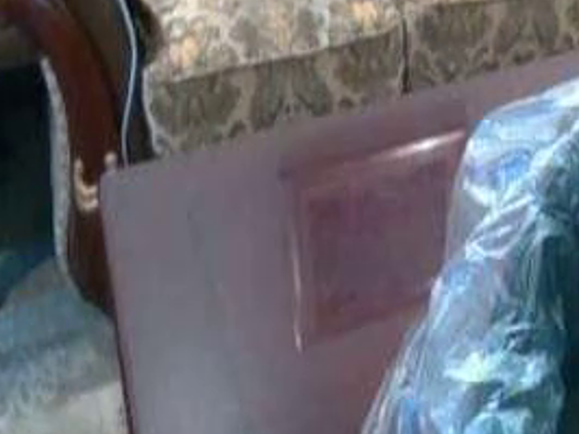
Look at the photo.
depth to point 303,99:
1.47 meters
estimated depth of point 216,53:
1.43 meters
point 168,151 depth (from camera):
1.45 meters
point 129,38 distance from viewpoint:
1.40 meters
